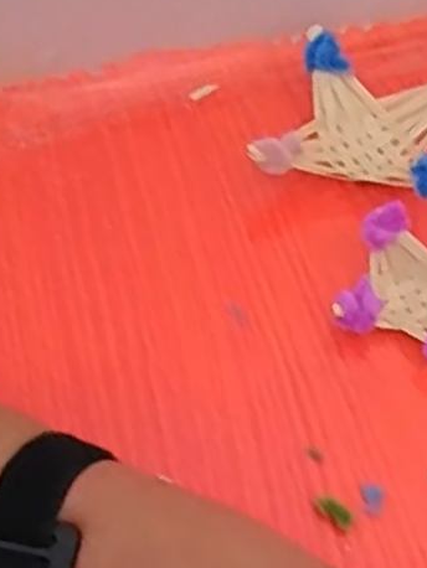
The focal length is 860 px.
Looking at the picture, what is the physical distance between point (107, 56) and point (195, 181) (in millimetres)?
74

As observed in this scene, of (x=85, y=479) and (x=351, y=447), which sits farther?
(x=351, y=447)

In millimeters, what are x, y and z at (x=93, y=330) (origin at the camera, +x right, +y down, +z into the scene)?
(-49, 19, 351)

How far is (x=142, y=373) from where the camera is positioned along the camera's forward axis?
1.117 ft

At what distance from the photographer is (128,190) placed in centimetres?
40.4

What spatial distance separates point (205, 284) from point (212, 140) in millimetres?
92

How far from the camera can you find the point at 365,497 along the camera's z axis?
30.8 cm

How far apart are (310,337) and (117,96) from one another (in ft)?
0.540

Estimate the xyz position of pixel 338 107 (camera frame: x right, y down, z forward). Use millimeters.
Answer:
(57, -80, 418)

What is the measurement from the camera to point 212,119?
441 millimetres

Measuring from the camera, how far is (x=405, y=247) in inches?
14.43

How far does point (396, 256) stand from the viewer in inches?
14.38

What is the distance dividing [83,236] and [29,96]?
8.3 cm

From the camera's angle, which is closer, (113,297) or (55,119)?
(113,297)

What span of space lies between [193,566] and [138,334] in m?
0.146

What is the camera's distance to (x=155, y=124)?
43.7cm

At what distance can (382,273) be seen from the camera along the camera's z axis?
0.364 metres

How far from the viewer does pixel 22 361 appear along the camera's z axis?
344 mm

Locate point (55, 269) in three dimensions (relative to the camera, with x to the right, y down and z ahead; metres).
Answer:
(-0.067, -0.006, 0.371)

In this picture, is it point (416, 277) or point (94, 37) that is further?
point (94, 37)

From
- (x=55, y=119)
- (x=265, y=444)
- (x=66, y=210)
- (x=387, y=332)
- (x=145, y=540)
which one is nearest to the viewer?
(x=145, y=540)

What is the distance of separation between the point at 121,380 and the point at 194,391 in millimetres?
30

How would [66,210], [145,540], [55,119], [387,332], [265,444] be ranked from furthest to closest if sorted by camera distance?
[55,119], [66,210], [387,332], [265,444], [145,540]
